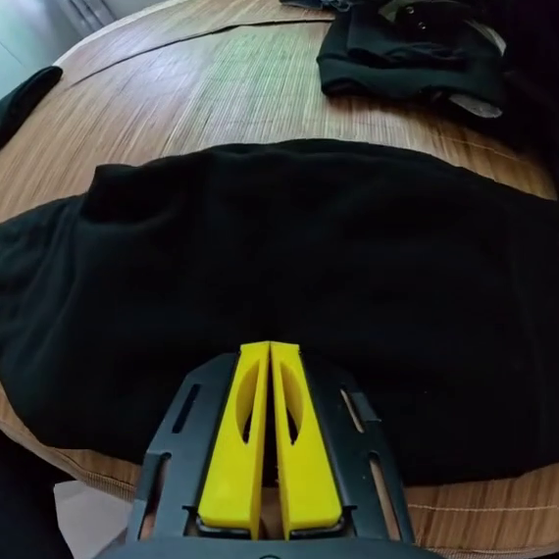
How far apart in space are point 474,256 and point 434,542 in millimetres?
246

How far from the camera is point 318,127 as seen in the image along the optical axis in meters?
0.330

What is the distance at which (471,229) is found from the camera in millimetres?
214

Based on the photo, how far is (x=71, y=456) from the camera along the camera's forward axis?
0.195 meters

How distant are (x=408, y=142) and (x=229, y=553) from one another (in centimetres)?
38.8

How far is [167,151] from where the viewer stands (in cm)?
35.8

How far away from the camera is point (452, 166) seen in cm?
25.1

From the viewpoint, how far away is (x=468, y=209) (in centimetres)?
21.9

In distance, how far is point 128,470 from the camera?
185 millimetres

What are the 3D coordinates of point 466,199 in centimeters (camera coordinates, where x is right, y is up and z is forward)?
(16.9, 8.5, 22.0)

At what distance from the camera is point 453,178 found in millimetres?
229

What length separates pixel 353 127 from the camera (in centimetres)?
32.2

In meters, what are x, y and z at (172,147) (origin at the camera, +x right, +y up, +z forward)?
(-0.146, 0.193, 0.359)

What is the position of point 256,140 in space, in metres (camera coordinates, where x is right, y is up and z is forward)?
(-0.028, 0.177, 0.334)

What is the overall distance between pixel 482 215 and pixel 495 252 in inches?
1.46

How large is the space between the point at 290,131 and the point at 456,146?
0.206m
